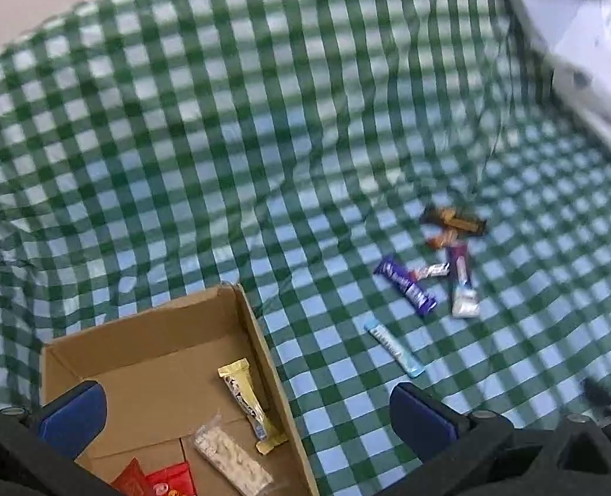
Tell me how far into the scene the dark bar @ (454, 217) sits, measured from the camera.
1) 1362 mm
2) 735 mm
2
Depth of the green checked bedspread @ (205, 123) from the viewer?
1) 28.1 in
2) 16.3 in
1
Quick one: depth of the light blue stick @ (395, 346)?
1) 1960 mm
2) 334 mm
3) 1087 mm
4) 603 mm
4
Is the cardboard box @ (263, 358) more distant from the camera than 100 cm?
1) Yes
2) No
2
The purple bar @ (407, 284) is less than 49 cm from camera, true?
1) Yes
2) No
2
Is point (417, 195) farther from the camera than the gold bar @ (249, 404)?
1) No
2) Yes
2
